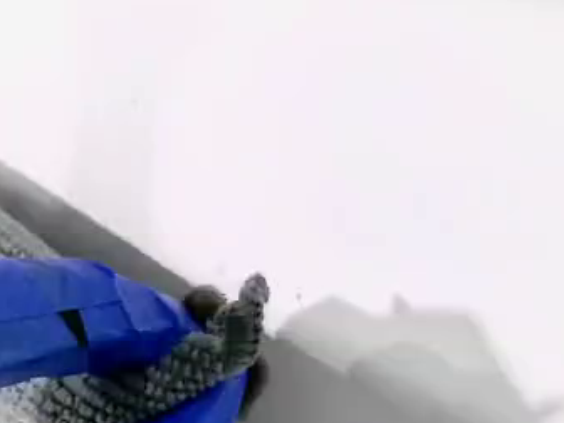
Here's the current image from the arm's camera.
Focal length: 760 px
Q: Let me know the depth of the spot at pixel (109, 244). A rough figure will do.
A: 0.16 metres.
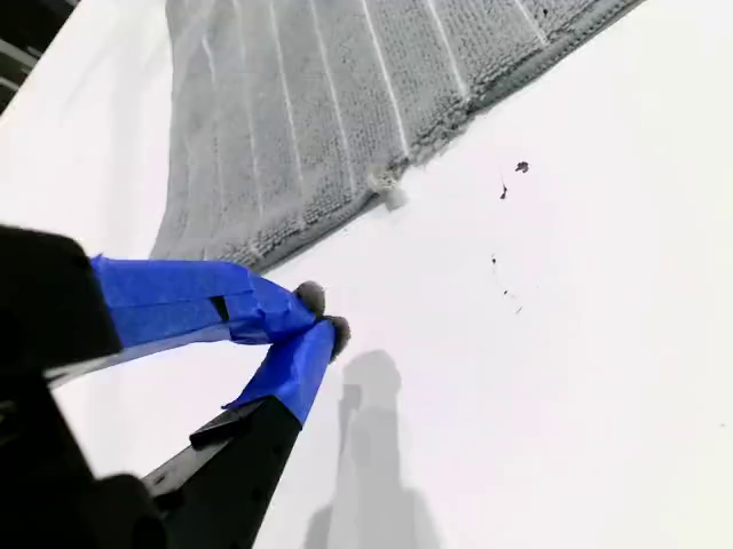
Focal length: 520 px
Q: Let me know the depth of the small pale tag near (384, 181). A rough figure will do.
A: 0.18 metres.
